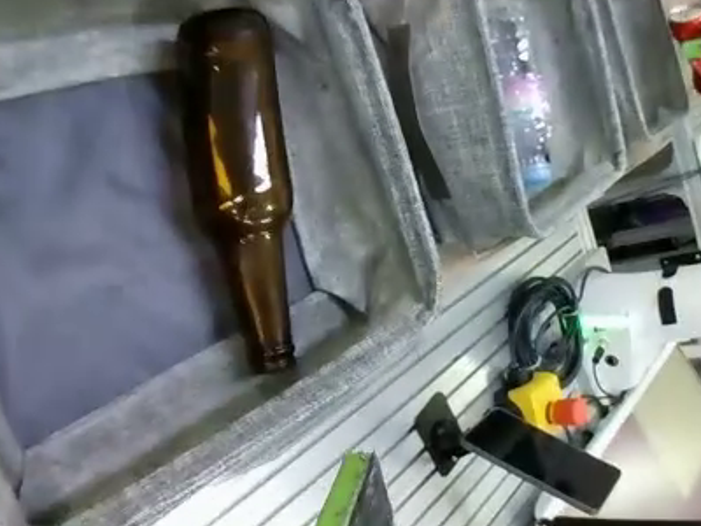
**Question:** Width of the brown bottle please. Round it.
**Answer:** About 5 cm.

